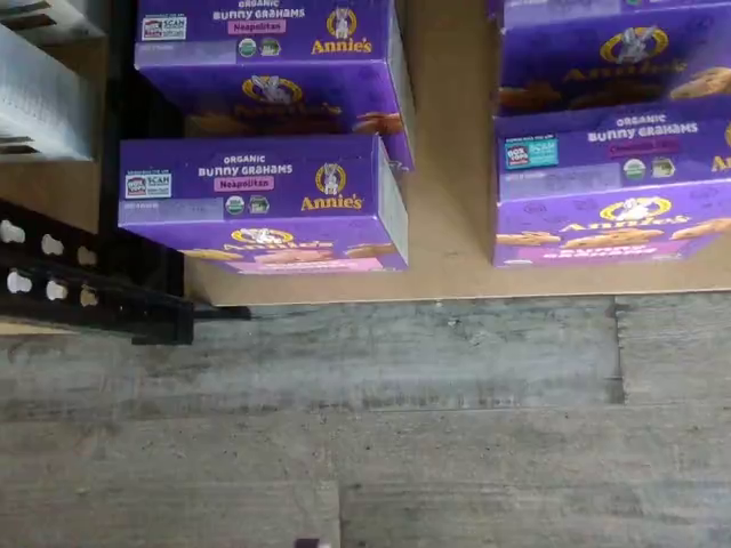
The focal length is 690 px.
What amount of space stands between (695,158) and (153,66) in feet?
0.911

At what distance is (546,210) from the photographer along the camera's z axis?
1.155 ft

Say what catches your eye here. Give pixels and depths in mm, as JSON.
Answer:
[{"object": "wood board", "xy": [447, 235], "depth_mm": 541}]

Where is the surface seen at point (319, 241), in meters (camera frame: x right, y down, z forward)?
(-0.033, -0.026, 0.399)

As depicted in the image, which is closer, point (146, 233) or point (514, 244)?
point (146, 233)

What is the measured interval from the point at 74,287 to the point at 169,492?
9.45 inches

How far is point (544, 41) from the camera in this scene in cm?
36.2

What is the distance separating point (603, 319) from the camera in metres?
0.579

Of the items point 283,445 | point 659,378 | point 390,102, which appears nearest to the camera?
point 390,102

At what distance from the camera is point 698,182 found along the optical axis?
325 mm

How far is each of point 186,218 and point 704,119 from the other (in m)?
0.257

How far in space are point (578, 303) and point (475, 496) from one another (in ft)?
0.600

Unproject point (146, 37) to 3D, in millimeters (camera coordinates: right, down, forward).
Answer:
(-122, -133, 370)

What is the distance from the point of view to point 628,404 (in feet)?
1.855

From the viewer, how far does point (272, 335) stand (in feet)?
2.043

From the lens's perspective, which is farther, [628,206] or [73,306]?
[73,306]

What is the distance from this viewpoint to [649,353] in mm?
569

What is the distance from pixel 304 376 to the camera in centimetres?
61.2
